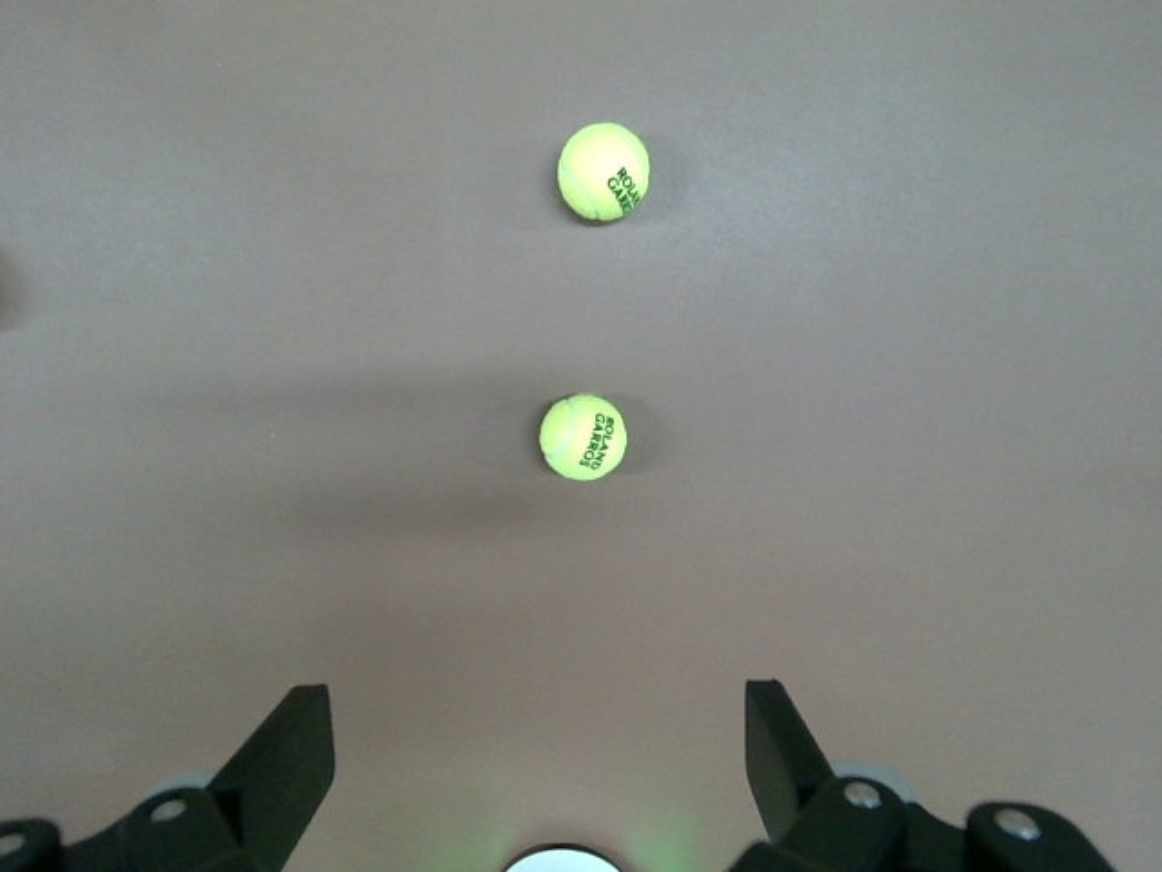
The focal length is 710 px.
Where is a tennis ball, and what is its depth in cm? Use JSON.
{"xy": [603, 171], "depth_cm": 49.8}
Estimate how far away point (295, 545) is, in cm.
62.7
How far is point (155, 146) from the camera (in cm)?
55.5
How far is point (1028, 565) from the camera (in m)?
0.61
